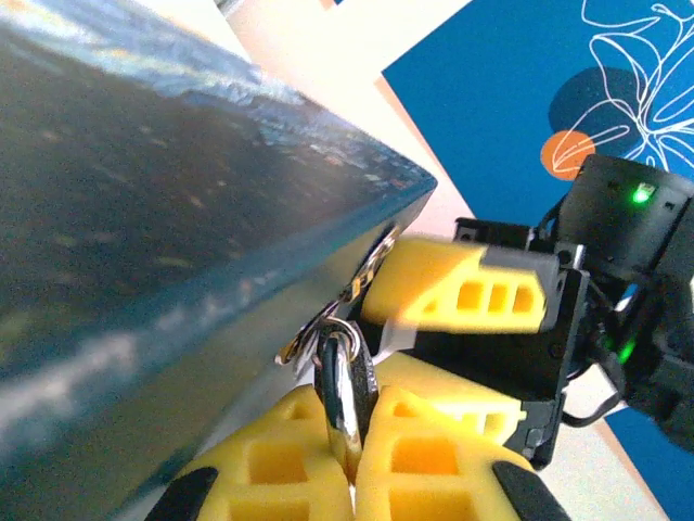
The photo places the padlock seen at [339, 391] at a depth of seven centimetres.
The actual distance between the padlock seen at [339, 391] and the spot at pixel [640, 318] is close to twenty-three centimetres.
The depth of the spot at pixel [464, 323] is fourteen centimetres.
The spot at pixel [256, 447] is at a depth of seven centimetres.
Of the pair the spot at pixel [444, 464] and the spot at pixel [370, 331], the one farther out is the spot at pixel [370, 331].
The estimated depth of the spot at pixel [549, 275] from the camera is fifteen centimetres.
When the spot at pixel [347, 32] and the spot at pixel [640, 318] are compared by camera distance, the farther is the spot at pixel [347, 32].
